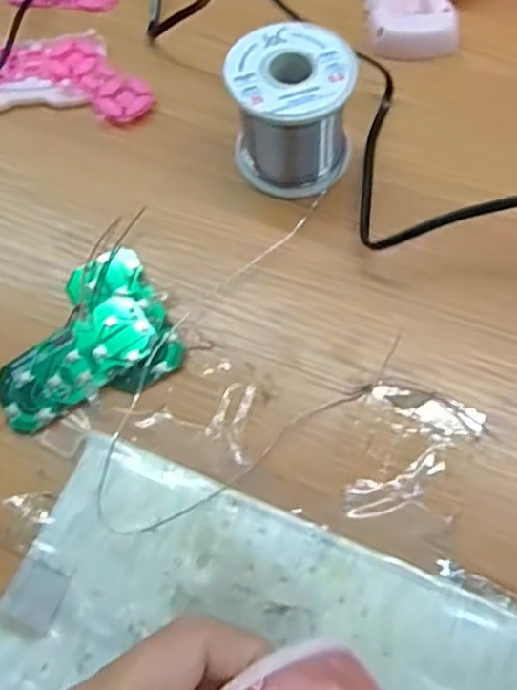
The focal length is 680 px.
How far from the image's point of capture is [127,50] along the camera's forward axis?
1.328 ft

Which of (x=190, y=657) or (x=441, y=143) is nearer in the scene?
(x=190, y=657)

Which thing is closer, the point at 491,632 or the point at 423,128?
the point at 491,632

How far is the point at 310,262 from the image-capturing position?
0.34 metres

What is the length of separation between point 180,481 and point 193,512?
0.01m

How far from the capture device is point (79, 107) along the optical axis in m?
0.39

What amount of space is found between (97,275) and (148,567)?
0.459 feet

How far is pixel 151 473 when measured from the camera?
0.30m

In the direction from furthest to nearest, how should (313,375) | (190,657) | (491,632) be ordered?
(313,375), (491,632), (190,657)

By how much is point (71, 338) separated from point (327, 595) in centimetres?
16.2

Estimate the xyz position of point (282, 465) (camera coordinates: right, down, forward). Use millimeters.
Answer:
(11, 50, 301)

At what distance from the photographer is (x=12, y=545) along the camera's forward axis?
296 mm

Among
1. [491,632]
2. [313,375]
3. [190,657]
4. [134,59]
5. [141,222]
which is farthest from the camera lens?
[134,59]

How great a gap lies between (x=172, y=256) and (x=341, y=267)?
8.7 centimetres

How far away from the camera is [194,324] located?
33.0 centimetres

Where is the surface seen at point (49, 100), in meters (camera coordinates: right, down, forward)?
(-0.123, -0.144, 0.391)

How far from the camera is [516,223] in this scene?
33.9cm

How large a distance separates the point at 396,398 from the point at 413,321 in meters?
0.04

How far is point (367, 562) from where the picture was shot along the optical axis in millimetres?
280

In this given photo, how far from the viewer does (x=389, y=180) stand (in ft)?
1.17

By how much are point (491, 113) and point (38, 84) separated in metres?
0.27

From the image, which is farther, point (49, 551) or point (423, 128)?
point (423, 128)

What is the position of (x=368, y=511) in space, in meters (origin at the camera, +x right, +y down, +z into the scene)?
(0.047, 0.068, 0.292)
